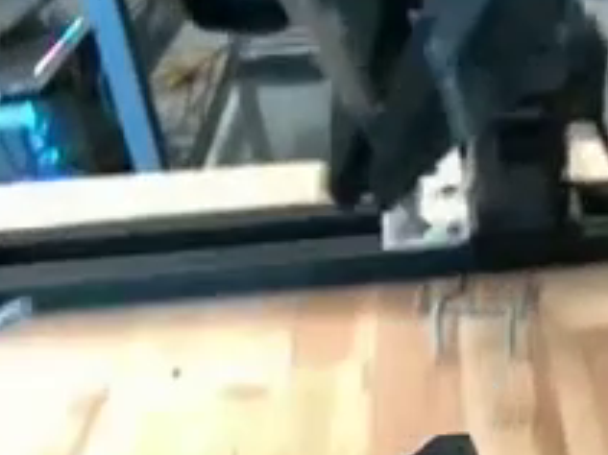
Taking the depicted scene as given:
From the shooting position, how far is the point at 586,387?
0.428 meters

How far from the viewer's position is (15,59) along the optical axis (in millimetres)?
2057

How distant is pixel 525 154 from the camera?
50.5 cm

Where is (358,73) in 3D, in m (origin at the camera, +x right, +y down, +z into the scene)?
(0.014, -0.036, 0.229)

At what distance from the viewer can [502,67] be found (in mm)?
257

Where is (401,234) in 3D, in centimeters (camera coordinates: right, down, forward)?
(5.8, 0.4, 54.6)

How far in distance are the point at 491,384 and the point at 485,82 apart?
8.94 inches

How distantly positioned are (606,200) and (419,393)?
188 millimetres

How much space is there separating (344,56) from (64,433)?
1.016ft

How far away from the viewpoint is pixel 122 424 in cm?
46.9

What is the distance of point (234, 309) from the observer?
21.44 inches

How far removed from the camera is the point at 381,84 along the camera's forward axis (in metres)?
0.241

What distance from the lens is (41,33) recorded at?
7.291ft

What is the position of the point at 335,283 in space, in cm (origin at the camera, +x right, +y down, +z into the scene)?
(2.0, 3.3, 54.8)

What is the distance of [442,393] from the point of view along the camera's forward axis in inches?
17.48
